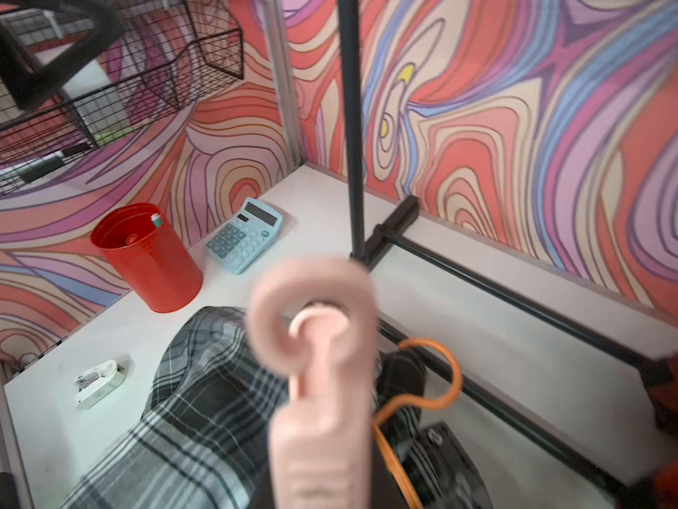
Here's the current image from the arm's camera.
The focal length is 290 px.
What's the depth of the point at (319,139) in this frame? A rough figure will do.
74 cm
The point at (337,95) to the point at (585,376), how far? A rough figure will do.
63 cm
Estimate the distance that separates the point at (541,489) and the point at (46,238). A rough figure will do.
67 cm
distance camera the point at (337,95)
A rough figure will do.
64 cm
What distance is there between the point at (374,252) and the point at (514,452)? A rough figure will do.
46 cm
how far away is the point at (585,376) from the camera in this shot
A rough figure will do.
39 cm
